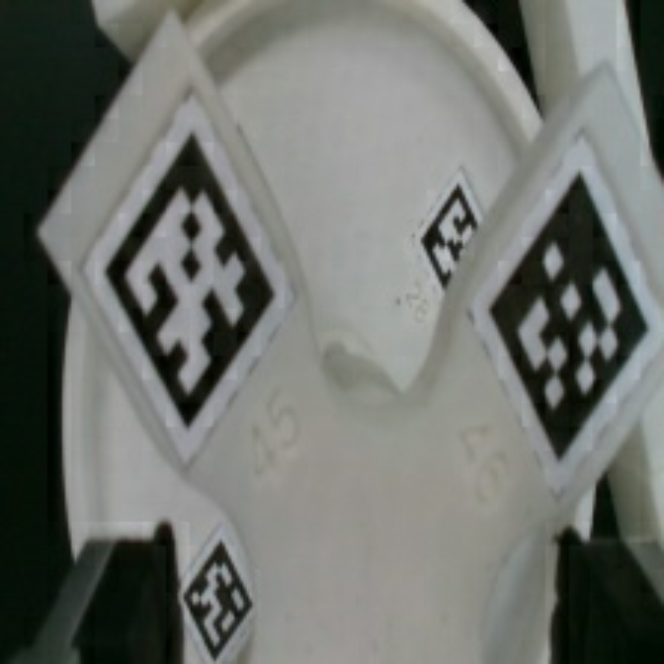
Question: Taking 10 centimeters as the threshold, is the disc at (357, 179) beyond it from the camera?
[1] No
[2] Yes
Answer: 2

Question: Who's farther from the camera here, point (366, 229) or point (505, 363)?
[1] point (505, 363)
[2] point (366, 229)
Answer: 2

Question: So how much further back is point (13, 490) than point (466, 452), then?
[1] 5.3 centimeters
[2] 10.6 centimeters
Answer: 2

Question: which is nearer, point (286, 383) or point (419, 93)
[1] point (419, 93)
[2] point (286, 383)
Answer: 2

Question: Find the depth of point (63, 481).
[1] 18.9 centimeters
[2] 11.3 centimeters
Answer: 1

